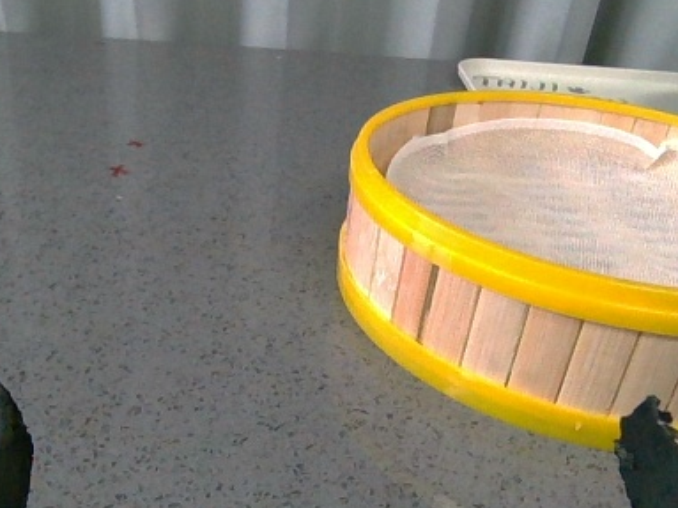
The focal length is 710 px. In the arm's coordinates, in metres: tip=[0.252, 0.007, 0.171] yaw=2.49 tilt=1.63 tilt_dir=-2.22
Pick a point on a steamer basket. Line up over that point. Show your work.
Steamer basket: at (540, 333)
Where the gripper would land: below the picture
Offset right in the picture ≈ 0.091 m
Offset up in the picture ≈ 0.130 m
Picture right, in the arm's axes = (cos(yaw), sin(yaw)) = (cos(2.49), sin(2.49)) = (-0.795, 0.606)
Picture up, in the arm's axes = (-sin(yaw), cos(yaw)) = (-0.606, -0.795)
Move = offset right * picture right + offset up * picture up = 0.091 * (-0.795, 0.606) + 0.130 * (-0.606, -0.795) = (-0.151, -0.048) m
Target = tip + move = (0.252, 0.007) + (-0.151, -0.048) = (0.101, -0.041) m
Length of the move = sqrt((-0.151)^2 + (-0.048)^2) = 0.158 m
Lined up before the move (within 0.02 m)? 0.158 >= 0.02, so no
